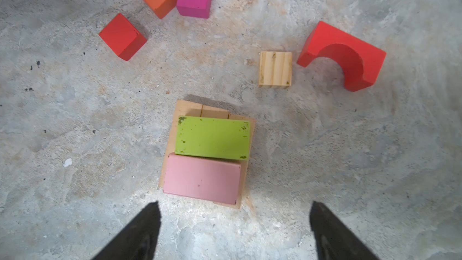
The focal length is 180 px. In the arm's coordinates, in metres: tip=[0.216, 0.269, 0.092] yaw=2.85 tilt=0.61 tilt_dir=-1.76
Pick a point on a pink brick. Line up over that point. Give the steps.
Pink brick: at (201, 178)
Going straight down, the gripper lands at: (237, 185)
Offset right in the picture ≈ -0.029 m
Offset up in the picture ≈ 0.005 m
Picture right, in the arm's axes = (cos(yaw), sin(yaw)) = (cos(2.85), sin(2.85)) = (-0.958, 0.287)
Picture up, in the arm's axes = (-sin(yaw), cos(yaw)) = (-0.287, -0.958)
Move = offset right × picture right + offset up × picture up = -0.029 × (-0.958, 0.287) + 0.005 × (-0.287, -0.958) = (0.026, -0.013) m
Target = tip + move = (0.216, 0.269) + (0.026, -0.013) = (0.242, 0.256) m
Distance to move = √(0.026² + (-0.013)²) = 0.029 m
Lined up before moving (within 0.02 m)? 0.029 ≥ 0.02, so no
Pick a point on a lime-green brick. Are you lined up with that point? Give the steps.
Lime-green brick: at (212, 137)
Going straight down, the gripper lands at: (237, 185)
Offset right in the picture ≈ -0.020 m
Offset up in the picture ≈ 0.035 m
Picture right, in the arm's axes = (cos(yaw), sin(yaw)) = (cos(2.85), sin(2.85)) = (-0.958, 0.287)
Picture up, in the arm's axes = (-sin(yaw), cos(yaw)) = (-0.287, -0.958)
Move = offset right × picture right + offset up × picture up = -0.020 × (-0.958, 0.287) + 0.035 × (-0.287, -0.958) = (0.009, -0.039) m
Target = tip + move = (0.216, 0.269) + (0.009, -0.039) = (0.225, 0.230) m
Distance to move = √(0.009² + (-0.039)²) = 0.040 m
Lined up (within 0.02 m)? 0.040 ≥ 0.02, so no
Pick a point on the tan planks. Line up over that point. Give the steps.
Tan planks: at (186, 108)
Going straight down, the gripper lands at: (237, 185)
Offset right in the picture ≈ -0.047 m
Offset up in the picture ≈ 0.059 m
Picture right, in the arm's axes = (cos(yaw), sin(yaw)) = (cos(2.85), sin(2.85)) = (-0.958, 0.287)
Picture up, in the arm's axes = (-sin(yaw), cos(yaw)) = (-0.287, -0.958)
Move = offset right × picture right + offset up × picture up = -0.047 × (-0.958, 0.287) + 0.059 × (-0.287, -0.958) = (0.028, -0.070) m
Target = tip + move = (0.216, 0.269) + (0.028, -0.070) = (0.244, 0.199) m
Distance to move = √(0.028² + (-0.070)²) = 0.075 m
Lined up before moving (within 0.02 m)? 0.075 ≥ 0.02, so no
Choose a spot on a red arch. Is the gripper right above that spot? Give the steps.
Red arch: at (343, 55)
Going straight down, the gripper lands at: (237, 185)
Offset right in the picture ≈ 0.096 m
Offset up in the picture ≈ 0.103 m
Picture right, in the arm's axes = (cos(yaw), sin(yaw)) = (cos(2.85), sin(2.85)) = (-0.958, 0.287)
Picture up, in the arm's axes = (-sin(yaw), cos(yaw)) = (-0.287, -0.958)
Move = offset right × picture right + offset up × picture up = 0.096 × (-0.958, 0.287) + 0.103 × (-0.287, -0.958) = (-0.122, -0.071) m
Target = tip + move = (0.216, 0.269) + (-0.122, -0.071) = (0.094, 0.198) m
Distance to move = √((-0.122)² + (-0.071)²) = 0.141 m
Lined up (within 0.02 m)? 0.141 ≥ 0.02, so no
